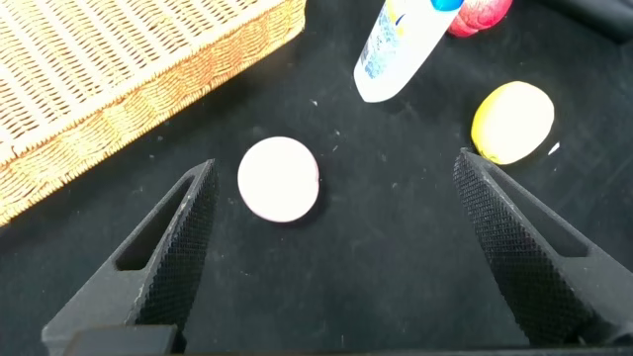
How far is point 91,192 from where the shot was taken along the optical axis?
0.861ft

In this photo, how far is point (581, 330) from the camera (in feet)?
0.22

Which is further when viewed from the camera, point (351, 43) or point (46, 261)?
point (351, 43)

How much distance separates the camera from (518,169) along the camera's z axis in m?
0.33

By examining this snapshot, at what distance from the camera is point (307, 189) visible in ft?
0.83

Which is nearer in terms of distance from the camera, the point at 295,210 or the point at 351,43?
the point at 295,210

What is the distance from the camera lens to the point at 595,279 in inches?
2.71

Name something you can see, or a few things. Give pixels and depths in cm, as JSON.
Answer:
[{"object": "ball", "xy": [279, 178], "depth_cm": 25.0}]

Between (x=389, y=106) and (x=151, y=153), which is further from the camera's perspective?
(x=389, y=106)

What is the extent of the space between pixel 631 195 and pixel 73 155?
53.5cm

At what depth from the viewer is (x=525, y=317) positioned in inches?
3.26

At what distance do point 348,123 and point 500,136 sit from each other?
0.14 meters

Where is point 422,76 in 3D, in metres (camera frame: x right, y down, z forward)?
(0.120, -0.107, 0.340)

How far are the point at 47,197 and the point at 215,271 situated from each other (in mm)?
148

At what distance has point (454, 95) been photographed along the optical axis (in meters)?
0.34

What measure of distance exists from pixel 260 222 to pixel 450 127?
0.21 meters

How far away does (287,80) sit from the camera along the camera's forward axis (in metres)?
0.32

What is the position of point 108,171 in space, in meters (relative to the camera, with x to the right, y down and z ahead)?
(-0.171, -0.004, 0.269)
